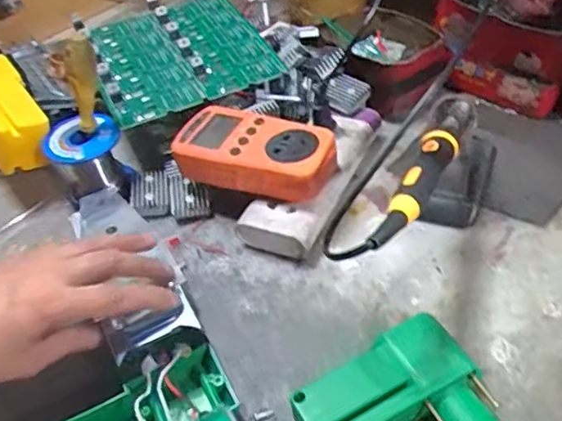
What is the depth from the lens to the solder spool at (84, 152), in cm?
49.7
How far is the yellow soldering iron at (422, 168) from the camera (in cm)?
37.7
